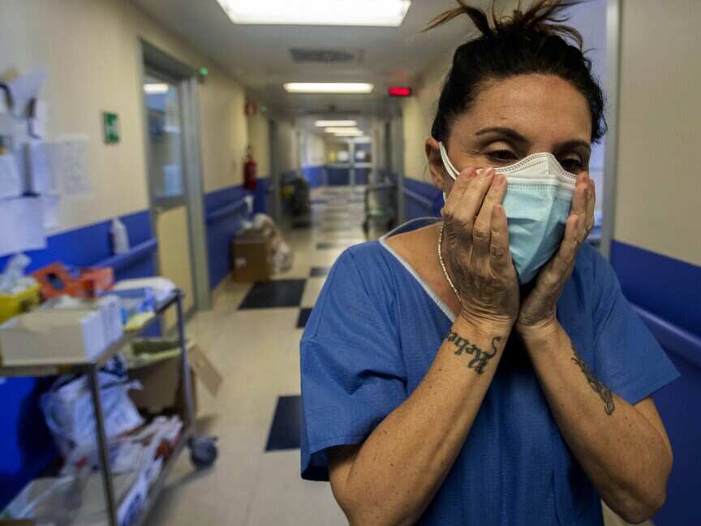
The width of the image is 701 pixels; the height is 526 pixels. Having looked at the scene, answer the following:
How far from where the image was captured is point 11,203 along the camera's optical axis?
2216 millimetres

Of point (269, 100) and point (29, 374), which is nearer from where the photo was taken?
point (29, 374)

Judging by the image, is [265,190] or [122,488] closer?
[122,488]

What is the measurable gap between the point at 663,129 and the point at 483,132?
1.19 m

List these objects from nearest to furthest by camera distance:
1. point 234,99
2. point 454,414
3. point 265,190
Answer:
point 454,414 → point 234,99 → point 265,190

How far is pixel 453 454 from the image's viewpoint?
68 centimetres

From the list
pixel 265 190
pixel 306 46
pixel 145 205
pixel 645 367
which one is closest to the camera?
pixel 645 367

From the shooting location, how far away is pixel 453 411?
667 millimetres

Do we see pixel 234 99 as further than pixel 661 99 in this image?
Yes

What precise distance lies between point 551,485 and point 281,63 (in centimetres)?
547

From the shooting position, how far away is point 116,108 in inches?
133

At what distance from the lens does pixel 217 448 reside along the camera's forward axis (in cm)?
266

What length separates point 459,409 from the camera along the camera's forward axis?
668 mm

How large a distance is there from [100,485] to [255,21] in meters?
3.17

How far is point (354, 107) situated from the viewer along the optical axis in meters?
9.98

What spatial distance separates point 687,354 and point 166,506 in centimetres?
207

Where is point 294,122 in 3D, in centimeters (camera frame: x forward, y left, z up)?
(1420, 140, 368)

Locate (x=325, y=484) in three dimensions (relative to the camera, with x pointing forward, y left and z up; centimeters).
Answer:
(233, 10, -94)

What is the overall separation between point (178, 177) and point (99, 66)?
180cm

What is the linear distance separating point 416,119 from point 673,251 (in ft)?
17.4

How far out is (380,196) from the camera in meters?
9.80

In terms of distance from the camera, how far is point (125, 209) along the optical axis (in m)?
3.48

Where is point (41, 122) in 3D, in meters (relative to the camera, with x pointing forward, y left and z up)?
(2.46, 1.31, 0.61)
